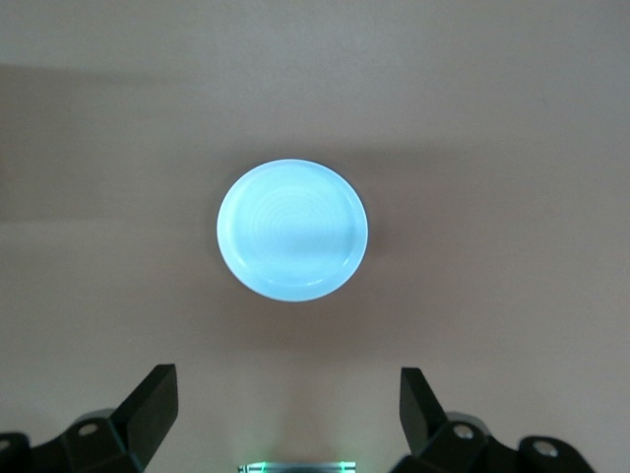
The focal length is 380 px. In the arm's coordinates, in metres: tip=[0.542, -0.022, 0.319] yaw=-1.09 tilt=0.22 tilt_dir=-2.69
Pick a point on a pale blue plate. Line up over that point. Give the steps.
Pale blue plate: pixel (291, 222)
Where the gripper would land: (307, 201)
Error right in the image ≈ -0.020 m
Error up in the image ≈ -0.027 m
Image right, in the arm's axes = (cos(yaw), sin(yaw)) = (cos(-1.09), sin(-1.09)) = (0.462, -0.887)
Image up, in the arm's axes = (-sin(yaw), cos(yaw)) = (0.887, 0.462)
Move = error right · image right + error up · image up = -0.020 · (0.462, -0.887) + (-0.027) · (0.887, 0.462) = (-0.033, 0.005) m
Goal = tip + move = (0.542, -0.022) + (-0.033, 0.005) = (0.509, -0.017) m
Distance to move = √((-0.033)² + 0.005²) = 0.033 m
Lined up to begin with (within 0.02 m)? 0.033 ≥ 0.02, so no
